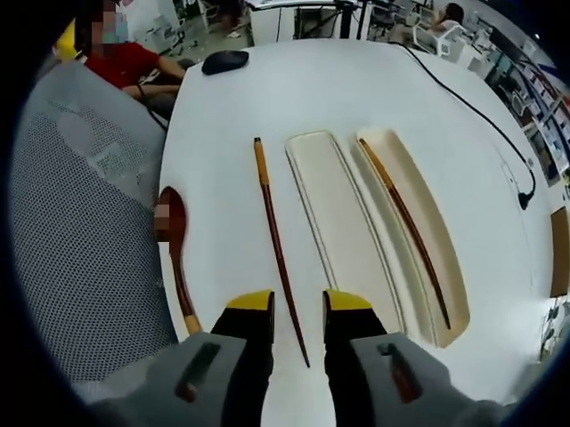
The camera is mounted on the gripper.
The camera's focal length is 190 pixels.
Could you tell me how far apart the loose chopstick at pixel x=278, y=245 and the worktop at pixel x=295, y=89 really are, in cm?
22.2 centimeters

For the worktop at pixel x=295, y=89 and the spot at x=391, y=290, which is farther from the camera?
the worktop at pixel x=295, y=89

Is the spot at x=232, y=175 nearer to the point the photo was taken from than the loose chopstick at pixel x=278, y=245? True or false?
false

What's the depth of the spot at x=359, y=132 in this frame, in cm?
18.5 centimeters

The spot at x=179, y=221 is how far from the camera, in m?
0.163 meters

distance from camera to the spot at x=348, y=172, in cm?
18.5 centimeters

